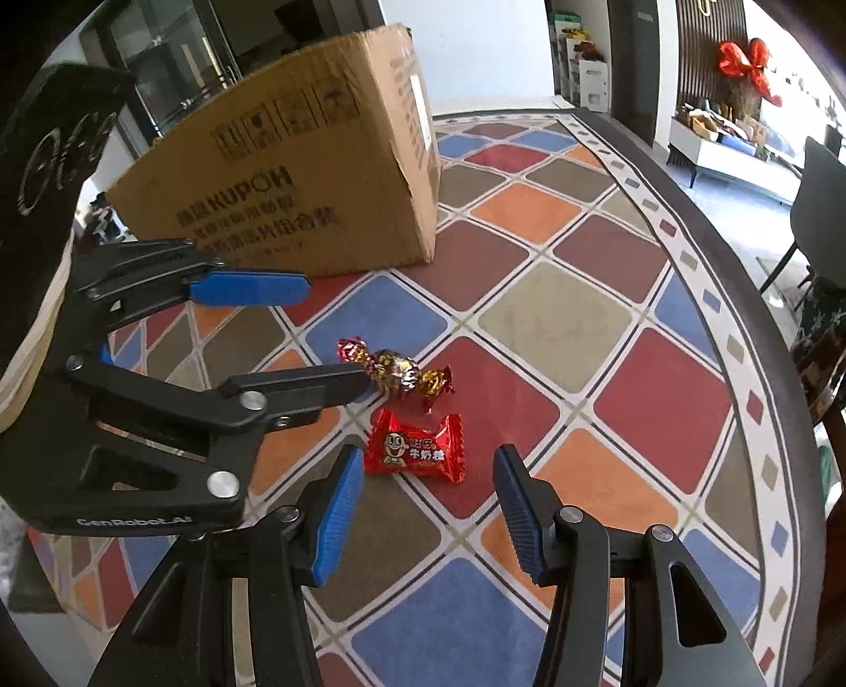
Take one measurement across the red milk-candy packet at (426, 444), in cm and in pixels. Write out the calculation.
Physical span ~ 4.0 cm
Opposite edges: (370, 437), (463, 449)
Span in the image = sqrt((463 - 370)**2 + (449 - 437)**2) = 94 px
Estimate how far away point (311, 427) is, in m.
0.159
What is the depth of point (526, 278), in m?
0.183
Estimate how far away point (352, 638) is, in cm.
10.1
